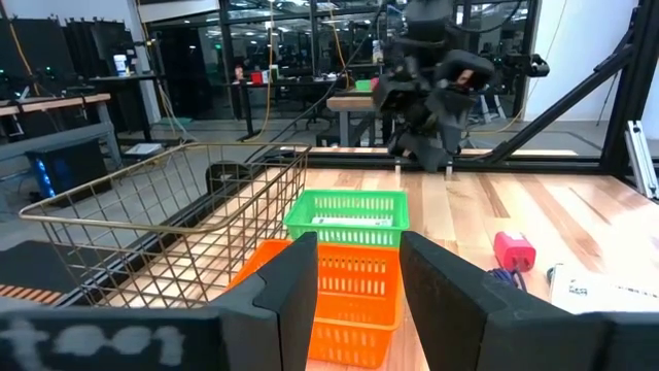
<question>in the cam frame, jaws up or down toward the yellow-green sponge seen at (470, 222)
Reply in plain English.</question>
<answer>This photo doesn't show any yellow-green sponge.</answer>
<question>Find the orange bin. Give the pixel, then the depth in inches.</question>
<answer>(340, 300), 14in</answer>
